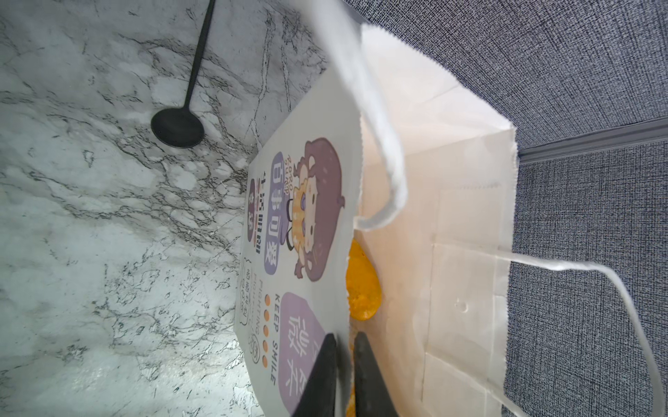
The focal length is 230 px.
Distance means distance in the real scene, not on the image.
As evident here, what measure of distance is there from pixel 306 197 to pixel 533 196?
2.737 ft

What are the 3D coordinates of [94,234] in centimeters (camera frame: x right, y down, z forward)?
(-25.1, 2.0, 23.5)

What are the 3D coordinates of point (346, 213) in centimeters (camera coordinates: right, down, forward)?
(0.2, 0.0, 8.9)

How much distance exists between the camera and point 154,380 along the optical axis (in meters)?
0.260

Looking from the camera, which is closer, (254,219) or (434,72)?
(434,72)

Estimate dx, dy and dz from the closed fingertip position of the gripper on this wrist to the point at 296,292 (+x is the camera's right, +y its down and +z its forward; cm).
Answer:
(-2.4, -0.9, 3.6)

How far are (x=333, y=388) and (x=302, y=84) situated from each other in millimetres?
371

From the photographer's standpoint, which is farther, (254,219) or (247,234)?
(247,234)

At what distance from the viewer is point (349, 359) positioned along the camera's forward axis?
78 mm

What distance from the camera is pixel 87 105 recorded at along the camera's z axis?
0.233 m

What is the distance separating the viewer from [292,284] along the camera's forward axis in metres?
0.137

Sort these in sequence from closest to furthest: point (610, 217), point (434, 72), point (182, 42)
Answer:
point (434, 72) < point (182, 42) < point (610, 217)

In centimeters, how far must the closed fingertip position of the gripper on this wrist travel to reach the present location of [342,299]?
2.1

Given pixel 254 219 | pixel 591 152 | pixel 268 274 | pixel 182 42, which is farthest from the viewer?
pixel 591 152

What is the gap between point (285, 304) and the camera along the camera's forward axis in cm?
14.4

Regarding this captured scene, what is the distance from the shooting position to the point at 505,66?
482 mm

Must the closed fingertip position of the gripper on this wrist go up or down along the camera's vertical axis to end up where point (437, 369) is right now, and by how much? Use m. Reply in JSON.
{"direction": "down", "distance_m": 0.043}

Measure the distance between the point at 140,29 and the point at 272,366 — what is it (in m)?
0.347

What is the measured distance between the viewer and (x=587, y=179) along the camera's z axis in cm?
61.9

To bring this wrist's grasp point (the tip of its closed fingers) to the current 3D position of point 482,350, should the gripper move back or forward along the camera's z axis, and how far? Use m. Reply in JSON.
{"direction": "forward", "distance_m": 0.036}

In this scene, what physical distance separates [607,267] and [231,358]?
83.0cm

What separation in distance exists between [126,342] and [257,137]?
0.264 m

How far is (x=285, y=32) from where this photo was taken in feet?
1.111

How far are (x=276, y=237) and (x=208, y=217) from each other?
0.547ft

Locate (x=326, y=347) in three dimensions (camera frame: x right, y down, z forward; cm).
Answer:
(-0.5, 4.4, 8.2)

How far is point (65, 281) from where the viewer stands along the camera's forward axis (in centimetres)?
22.5

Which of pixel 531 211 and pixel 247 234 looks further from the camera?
pixel 531 211
